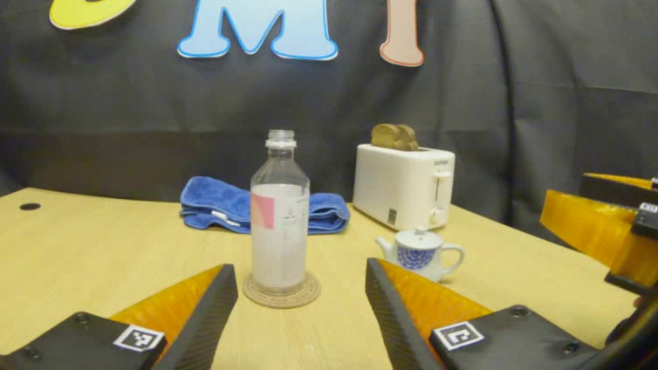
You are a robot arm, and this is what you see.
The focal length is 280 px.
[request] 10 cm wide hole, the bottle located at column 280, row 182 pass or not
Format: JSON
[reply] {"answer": true}
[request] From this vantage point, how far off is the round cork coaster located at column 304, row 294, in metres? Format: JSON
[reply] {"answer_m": 0.290}
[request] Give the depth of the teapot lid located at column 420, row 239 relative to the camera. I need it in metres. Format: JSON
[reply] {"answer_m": 0.295}
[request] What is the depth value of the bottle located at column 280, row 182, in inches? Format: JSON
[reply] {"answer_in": 10.5}
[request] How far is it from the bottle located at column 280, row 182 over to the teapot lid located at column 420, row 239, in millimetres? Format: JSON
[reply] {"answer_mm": 189}
